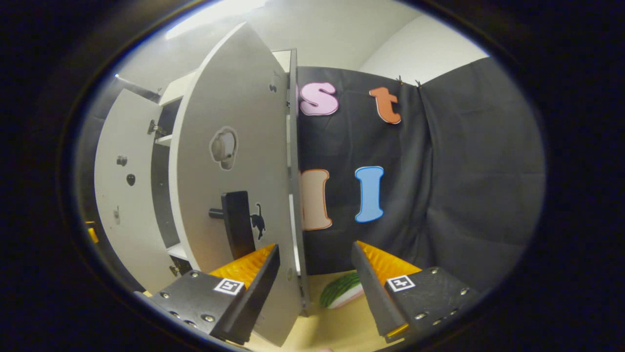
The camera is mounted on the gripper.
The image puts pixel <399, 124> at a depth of seventy-three centimetres.
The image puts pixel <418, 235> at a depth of seventy-seven centimetres.
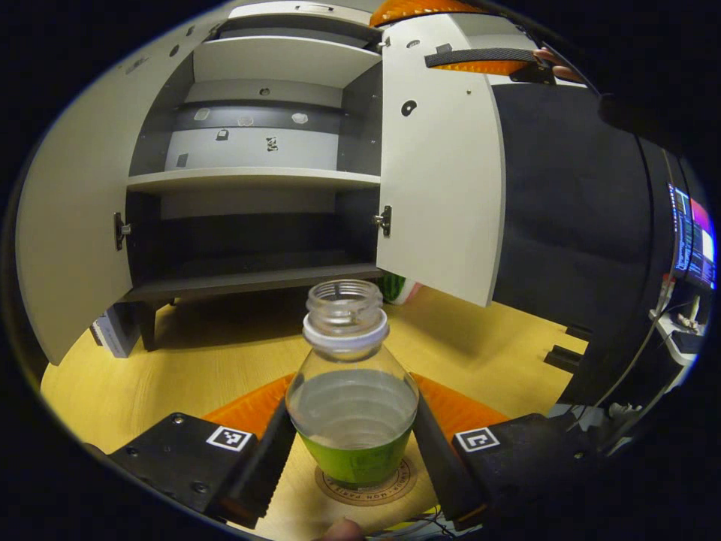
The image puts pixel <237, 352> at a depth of thirty-four centimetres.
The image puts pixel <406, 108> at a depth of thirty-three centimetres.
